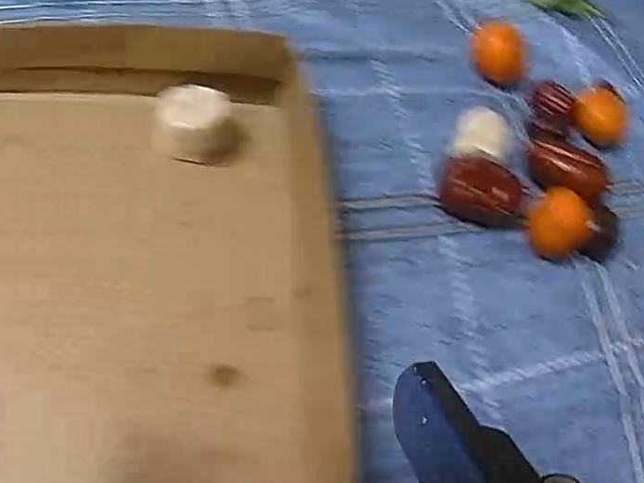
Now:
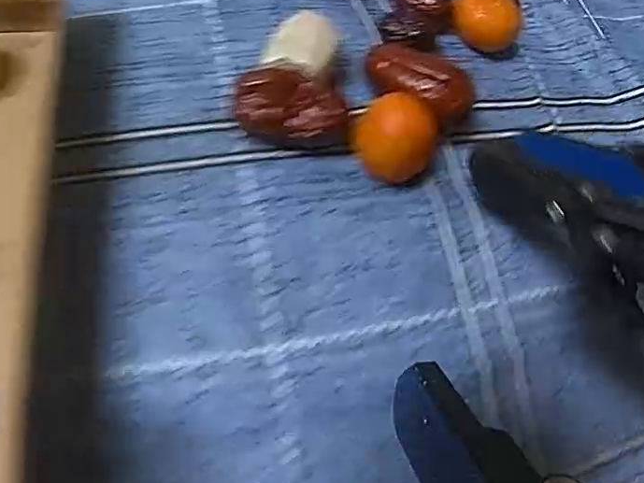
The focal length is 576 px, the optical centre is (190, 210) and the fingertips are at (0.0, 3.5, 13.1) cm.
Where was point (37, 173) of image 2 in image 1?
[303, 236]
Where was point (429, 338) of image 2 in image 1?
[585, 374]
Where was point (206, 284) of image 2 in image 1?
[432, 332]
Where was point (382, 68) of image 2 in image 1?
[547, 162]
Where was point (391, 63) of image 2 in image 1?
[549, 157]
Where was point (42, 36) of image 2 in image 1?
[261, 109]
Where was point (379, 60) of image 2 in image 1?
[544, 155]
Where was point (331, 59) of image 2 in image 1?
[508, 152]
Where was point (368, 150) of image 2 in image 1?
[541, 229]
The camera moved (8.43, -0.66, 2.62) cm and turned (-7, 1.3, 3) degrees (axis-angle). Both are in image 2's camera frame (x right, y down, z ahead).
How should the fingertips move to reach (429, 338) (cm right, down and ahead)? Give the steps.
Same point in image 1: (585, 374)
Lens distortion: too large to triangulate
Estimated depth: about 17.5 cm
Right of the camera: about 7.9 cm
Down from the camera: about 4.2 cm
From the fingertips = (right, down, depth) - fingertips = (7.9, 4.2, 17.5) - (0.0, 3.5, 13.1) = (7.9, 0.7, 4.4) cm
Would closing now pinch that exact spot? no
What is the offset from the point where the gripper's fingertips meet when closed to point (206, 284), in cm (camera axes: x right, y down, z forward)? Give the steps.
Same point in image 1: (432, 332)
Lens distortion: too large to triangulate
Estimated depth: about 18.3 cm
Right of the camera = (x - centre x) * depth / focal length = (206 - 190) * 18.3 / 576 = 0.5 cm
Down from the camera = (y - centre y) * depth / focal length = (284 - 210) * 18.3 / 576 = 2.4 cm
From the fingertips = (right, down, depth) - fingertips = (0.5, 2.4, 18.3) - (0.0, 3.5, 13.1) = (0.5, -1.1, 5.2) cm
Would closing now pinch that exact spot? no
